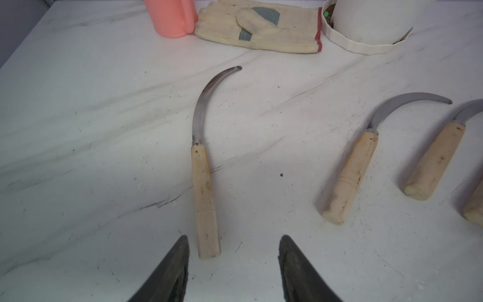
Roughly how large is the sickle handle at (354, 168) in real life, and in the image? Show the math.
Real size ≈ 12.9 cm
Endpoints: (330, 222), (372, 132)
Apparent size = √((372 - 330)² + (222 - 132)²) = 99 px
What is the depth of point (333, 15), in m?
0.33
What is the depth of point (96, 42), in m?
0.35
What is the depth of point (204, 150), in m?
0.23
